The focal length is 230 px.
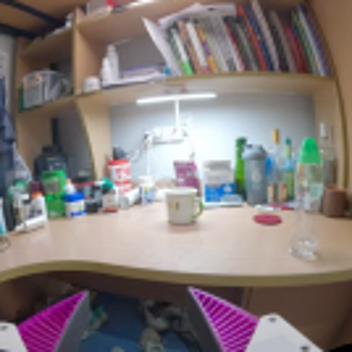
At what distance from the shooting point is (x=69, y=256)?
17.39 inches

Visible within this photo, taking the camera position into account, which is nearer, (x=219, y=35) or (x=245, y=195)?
(x=219, y=35)

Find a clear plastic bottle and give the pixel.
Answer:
(314, 171)

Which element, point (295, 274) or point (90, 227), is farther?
point (90, 227)

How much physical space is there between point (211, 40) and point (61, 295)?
4.685ft

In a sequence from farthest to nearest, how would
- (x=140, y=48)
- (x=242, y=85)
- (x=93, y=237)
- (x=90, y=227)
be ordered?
(x=140, y=48), (x=242, y=85), (x=90, y=227), (x=93, y=237)

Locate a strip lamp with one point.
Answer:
(174, 98)

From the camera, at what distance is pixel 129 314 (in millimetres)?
1220

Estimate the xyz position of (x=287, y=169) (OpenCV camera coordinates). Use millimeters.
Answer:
(435, -36, 816)

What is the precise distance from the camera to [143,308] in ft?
4.019

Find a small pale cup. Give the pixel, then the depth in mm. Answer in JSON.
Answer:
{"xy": [184, 206], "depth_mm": 644}

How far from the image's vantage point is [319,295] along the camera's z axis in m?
0.408

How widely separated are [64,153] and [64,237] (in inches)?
21.58

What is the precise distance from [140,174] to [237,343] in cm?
113.9

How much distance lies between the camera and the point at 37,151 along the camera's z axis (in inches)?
40.07

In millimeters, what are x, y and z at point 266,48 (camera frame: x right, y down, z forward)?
(337, -452, 668)

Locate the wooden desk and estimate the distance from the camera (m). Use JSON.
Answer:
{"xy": [158, 253], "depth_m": 0.464}

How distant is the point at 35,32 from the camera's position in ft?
2.851

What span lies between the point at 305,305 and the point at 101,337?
3.557ft

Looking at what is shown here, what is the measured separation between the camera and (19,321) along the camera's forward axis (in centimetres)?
79.4

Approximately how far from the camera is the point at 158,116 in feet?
3.702
